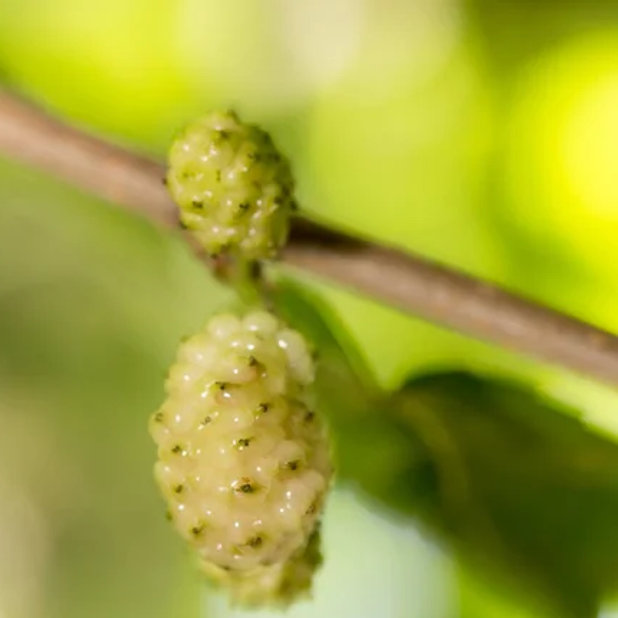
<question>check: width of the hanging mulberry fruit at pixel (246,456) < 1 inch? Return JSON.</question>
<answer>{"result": true}</answer>
